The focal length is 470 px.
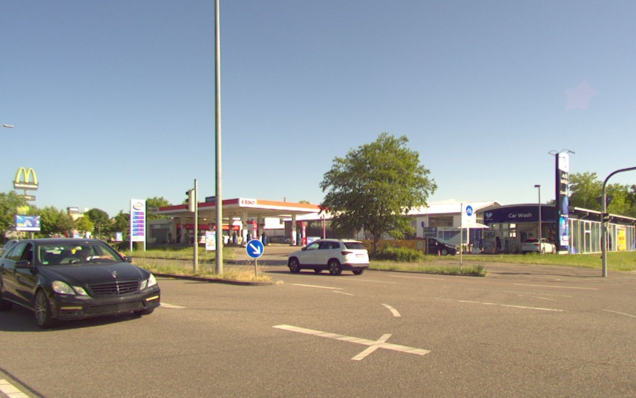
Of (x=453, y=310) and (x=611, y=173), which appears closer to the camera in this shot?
(x=453, y=310)

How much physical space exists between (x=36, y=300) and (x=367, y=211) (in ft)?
84.1

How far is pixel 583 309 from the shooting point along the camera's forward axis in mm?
9517

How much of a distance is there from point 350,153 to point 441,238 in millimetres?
14117

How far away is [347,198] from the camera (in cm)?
3259

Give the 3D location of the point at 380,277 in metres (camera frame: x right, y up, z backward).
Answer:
(2.80, -3.36, -20.42)

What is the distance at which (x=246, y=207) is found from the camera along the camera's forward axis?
194ft

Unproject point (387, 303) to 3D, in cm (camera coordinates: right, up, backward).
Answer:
(154, -223, -1018)

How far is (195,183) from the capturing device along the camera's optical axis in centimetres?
1794

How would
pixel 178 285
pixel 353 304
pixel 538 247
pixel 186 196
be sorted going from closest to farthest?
pixel 353 304 → pixel 178 285 → pixel 186 196 → pixel 538 247

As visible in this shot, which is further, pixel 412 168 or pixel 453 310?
pixel 412 168

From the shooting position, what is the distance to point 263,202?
61.0 m

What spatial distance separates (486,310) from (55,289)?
8.11 metres

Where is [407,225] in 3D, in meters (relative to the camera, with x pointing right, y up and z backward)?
(6.38, -1.82, -33.02)

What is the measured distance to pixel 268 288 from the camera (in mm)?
13816

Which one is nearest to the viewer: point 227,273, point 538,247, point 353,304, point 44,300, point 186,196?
point 44,300

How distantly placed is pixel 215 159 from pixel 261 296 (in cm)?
640

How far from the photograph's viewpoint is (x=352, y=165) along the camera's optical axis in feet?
108

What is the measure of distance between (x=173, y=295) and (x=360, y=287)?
5823mm

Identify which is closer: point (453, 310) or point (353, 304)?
point (453, 310)

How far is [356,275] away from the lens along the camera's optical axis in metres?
19.5

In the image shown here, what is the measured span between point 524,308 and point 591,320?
198 cm

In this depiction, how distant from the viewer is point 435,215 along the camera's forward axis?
64889 millimetres
